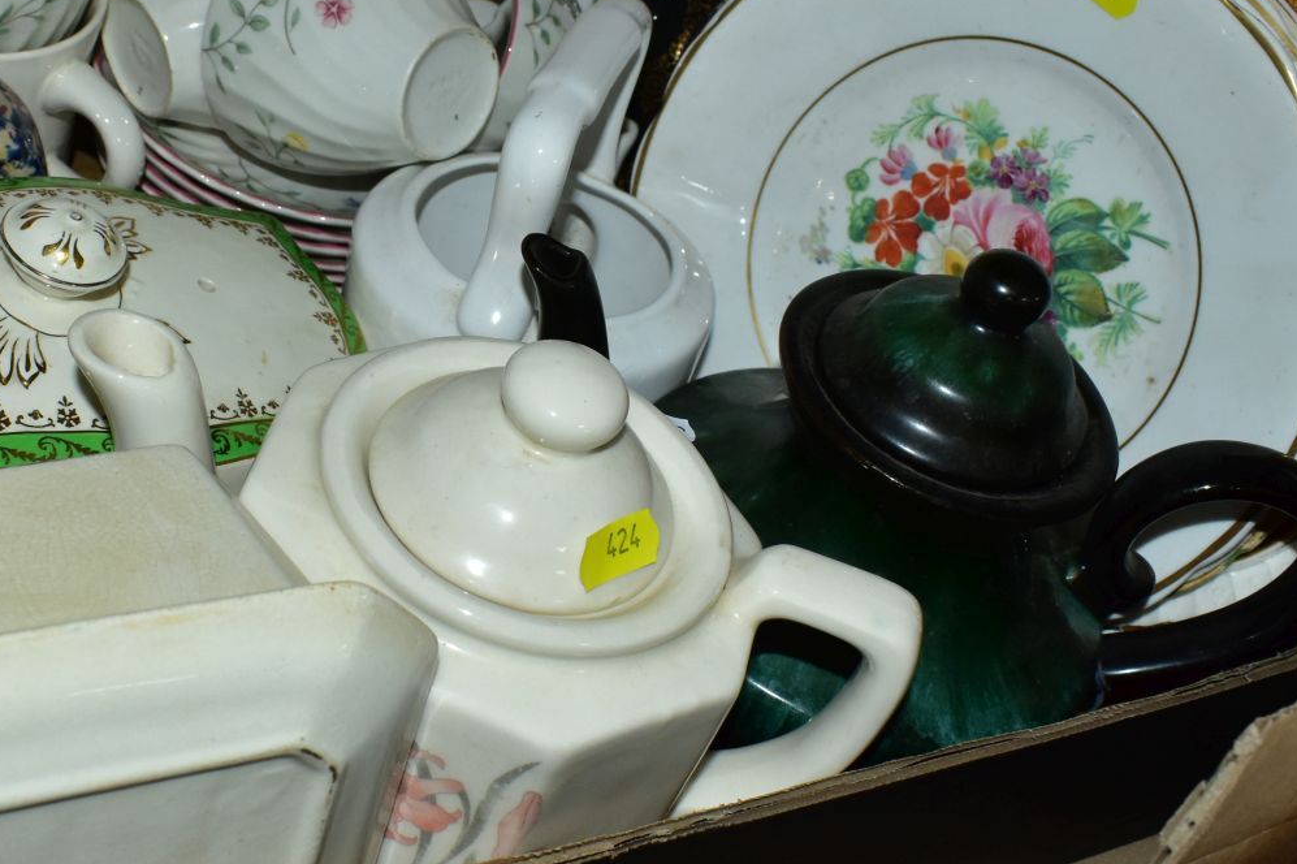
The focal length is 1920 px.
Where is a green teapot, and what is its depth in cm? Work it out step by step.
Position in the image: (984, 504)
Edge pixels: (688, 383), (1293, 644)
Size in the image = √((1293 − 688)² + (644 − 383)²) = 659 px
True size ≈ 16.0 cm
Distance from the camera = focal length × true size / size in the image = 1920 × 16.0 / 659 = 46.6 cm
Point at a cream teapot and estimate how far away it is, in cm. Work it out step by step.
Position in the image: (541, 583)
Edge pixels: (106, 310), (843, 767)
Size in the image = √((843 − 106)² + (767 − 310)²) = 867 px
True size ≈ 18.2 cm
Distance from the camera = focal length × true size / size in the image = 1920 × 18.2 / 867 = 40.3 cm
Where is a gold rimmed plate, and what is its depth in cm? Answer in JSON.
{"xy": [1021, 160], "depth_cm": 57.5}
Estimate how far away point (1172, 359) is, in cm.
54.9
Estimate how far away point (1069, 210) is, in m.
0.569
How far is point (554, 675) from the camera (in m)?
0.388
